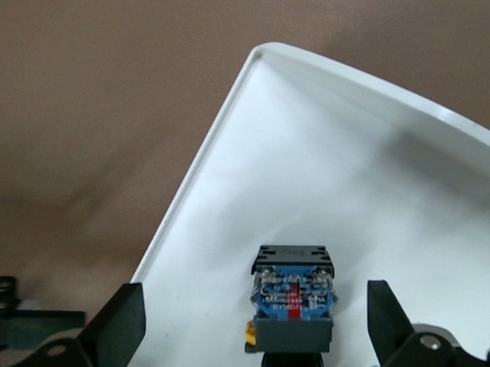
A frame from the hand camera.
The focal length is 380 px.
(1) To line the hand up with the button located at column 251, row 340, how far left or right, and how far up or down, in cm? Count right and down as positive.
Solution: (-0.2, 2.4)
(2) Estimate the distance from the camera to the button located at column 251, row 340. [cm]
Solution: 16.5
